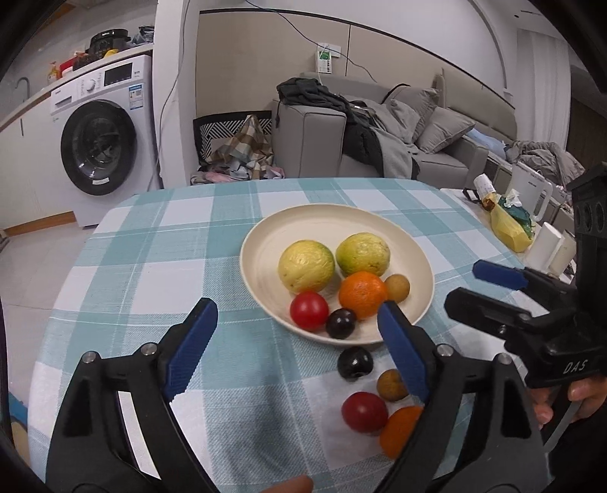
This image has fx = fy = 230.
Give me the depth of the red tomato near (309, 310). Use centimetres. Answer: 17
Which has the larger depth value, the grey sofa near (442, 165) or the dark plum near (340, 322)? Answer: grey sofa
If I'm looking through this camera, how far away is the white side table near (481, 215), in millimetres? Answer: 595
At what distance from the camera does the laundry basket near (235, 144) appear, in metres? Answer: 1.34
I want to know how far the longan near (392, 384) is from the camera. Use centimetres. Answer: 13
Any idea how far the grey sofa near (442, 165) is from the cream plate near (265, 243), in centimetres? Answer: 129
